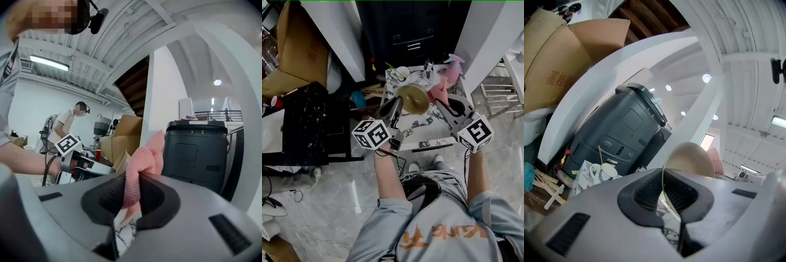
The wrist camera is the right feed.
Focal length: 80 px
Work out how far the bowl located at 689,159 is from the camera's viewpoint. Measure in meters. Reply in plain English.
The distance between the lens and the bowl located at 689,159 is 0.134 m.
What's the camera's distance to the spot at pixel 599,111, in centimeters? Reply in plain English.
From the lens, the spot at pixel 599,111 is about 50.4 cm away.
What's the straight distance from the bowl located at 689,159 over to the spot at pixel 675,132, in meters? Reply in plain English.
The bowl located at 689,159 and the spot at pixel 675,132 are 0.688 m apart.
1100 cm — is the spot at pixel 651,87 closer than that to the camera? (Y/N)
Y.
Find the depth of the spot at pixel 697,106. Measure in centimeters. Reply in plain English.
The distance from the camera to the spot at pixel 697,106 is 81.9 cm.
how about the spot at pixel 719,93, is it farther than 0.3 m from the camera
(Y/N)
Y.
